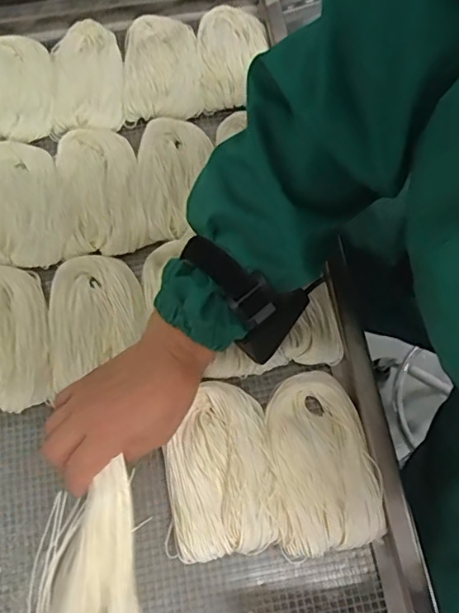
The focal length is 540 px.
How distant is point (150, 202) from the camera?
0.553 meters

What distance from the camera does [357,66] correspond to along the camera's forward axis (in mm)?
319

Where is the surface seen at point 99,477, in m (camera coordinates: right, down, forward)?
(-0.099, 0.132, 0.408)

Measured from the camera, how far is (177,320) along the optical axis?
15.97 inches

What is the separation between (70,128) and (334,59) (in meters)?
0.353

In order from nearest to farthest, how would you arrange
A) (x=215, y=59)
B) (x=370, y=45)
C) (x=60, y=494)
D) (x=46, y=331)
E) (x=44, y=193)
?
1. (x=370, y=45)
2. (x=60, y=494)
3. (x=46, y=331)
4. (x=44, y=193)
5. (x=215, y=59)

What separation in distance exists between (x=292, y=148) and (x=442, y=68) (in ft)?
0.352

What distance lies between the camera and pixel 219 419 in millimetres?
455

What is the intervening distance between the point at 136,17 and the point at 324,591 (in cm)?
63.8

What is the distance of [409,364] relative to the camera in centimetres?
102.0

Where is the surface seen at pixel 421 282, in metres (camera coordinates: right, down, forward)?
(0.142, -0.017, 0.392)

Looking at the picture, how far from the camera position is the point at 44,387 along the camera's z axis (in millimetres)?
480

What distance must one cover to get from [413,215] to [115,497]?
11.71 inches

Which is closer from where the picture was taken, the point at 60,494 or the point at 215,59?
the point at 60,494

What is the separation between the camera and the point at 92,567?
38.5cm

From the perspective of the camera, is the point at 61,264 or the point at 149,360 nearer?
the point at 149,360

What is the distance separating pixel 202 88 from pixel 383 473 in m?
0.436

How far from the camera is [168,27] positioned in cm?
65.6

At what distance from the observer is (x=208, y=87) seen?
1.980ft

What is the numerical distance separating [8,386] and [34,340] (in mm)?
46

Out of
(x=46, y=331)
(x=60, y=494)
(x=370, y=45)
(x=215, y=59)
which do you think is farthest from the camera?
(x=215, y=59)

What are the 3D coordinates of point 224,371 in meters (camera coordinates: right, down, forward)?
(-0.003, 0.059, 0.476)

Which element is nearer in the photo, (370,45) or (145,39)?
(370,45)
